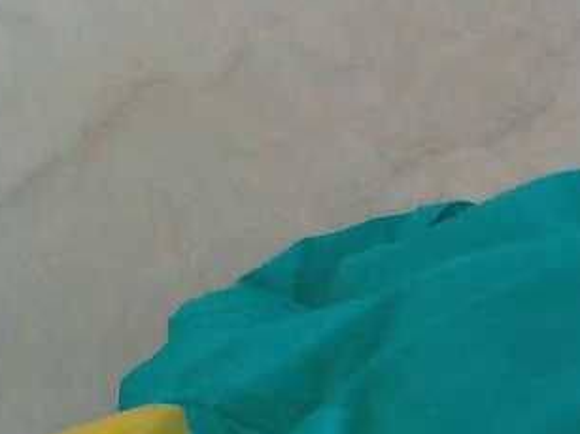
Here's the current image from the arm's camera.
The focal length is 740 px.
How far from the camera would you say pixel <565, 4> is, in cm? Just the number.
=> 55.3
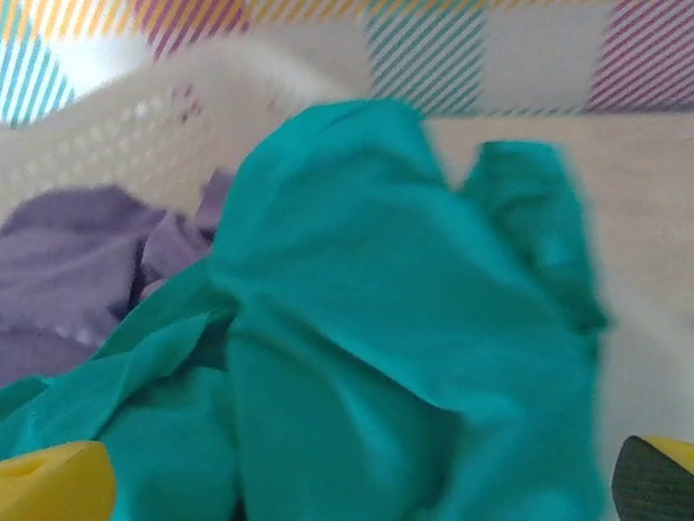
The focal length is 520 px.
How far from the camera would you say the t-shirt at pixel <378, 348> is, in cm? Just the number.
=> 18.2
